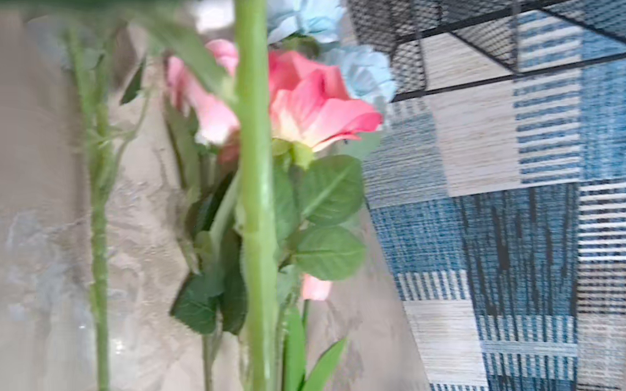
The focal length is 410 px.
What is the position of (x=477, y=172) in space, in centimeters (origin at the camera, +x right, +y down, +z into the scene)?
(20.2, -2.6, 54.0)

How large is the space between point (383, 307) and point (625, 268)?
320 millimetres

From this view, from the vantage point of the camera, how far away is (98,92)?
0.180 metres

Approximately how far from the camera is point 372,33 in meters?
0.443

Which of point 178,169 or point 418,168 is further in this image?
point 418,168

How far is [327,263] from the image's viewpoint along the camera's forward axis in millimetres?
256

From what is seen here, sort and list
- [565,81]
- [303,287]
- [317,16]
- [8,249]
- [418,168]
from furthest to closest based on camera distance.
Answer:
[418,168] > [565,81] > [303,287] > [317,16] > [8,249]

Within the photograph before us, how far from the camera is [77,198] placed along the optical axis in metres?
0.173

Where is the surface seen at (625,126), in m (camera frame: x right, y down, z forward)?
(0.328, -0.067, 0.476)

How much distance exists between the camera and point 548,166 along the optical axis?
52.1 centimetres

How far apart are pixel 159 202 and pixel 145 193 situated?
1.1cm

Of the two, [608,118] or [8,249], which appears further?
[608,118]

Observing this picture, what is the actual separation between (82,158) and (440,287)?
0.617 m

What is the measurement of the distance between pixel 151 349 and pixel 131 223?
61mm

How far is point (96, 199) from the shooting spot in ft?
0.592

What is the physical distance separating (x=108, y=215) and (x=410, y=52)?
14.32 inches

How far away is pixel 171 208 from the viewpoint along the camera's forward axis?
0.742 feet

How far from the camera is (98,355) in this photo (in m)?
0.173

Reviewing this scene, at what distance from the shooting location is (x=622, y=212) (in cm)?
53.9

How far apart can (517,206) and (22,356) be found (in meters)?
0.563

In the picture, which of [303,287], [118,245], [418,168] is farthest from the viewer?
[418,168]

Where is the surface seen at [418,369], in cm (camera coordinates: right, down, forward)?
(18.5, 29.7, 75.9)

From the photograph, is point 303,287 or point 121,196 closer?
point 121,196
